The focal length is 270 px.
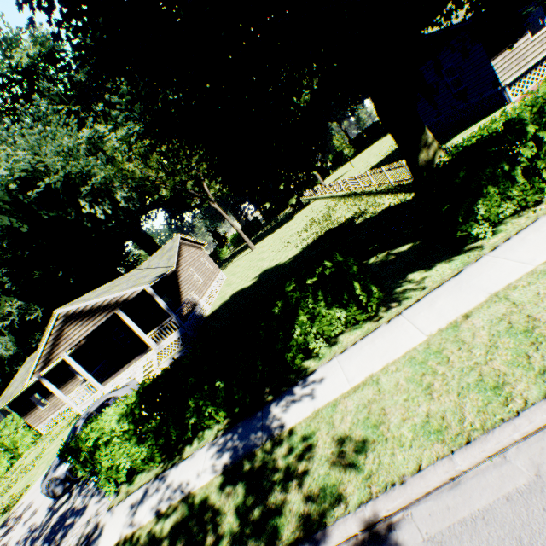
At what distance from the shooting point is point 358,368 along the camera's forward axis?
5.71m

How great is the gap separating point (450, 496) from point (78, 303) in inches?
766

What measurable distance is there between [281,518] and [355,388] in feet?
7.84

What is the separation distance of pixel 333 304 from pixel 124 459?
7.35m

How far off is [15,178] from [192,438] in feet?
112

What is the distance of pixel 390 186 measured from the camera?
16688mm

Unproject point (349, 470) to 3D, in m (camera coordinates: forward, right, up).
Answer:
(4.08, 1.14, -2.95)

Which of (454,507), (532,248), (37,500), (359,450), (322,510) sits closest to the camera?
(454,507)

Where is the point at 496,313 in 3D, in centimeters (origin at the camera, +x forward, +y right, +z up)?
(463, 378, -69)

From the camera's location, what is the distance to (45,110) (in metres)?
33.6

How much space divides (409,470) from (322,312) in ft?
11.7

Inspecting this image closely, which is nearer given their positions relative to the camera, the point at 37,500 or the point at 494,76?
the point at 37,500

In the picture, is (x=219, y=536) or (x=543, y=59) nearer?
(x=219, y=536)

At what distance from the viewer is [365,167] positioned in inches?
1244

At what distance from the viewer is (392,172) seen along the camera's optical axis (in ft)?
51.8

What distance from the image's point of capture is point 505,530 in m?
2.71

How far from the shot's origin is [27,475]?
17.1 metres

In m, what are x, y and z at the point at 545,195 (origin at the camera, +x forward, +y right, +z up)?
(6.18, 6.17, 1.75)

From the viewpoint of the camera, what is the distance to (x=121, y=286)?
1858 cm

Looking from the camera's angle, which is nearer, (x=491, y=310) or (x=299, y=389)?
(x=491, y=310)

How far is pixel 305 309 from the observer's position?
6859 mm

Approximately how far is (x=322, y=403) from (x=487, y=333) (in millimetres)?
3180

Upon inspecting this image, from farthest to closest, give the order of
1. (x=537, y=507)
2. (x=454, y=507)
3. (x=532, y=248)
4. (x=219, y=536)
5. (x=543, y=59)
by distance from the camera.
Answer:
(x=543, y=59), (x=532, y=248), (x=219, y=536), (x=454, y=507), (x=537, y=507)
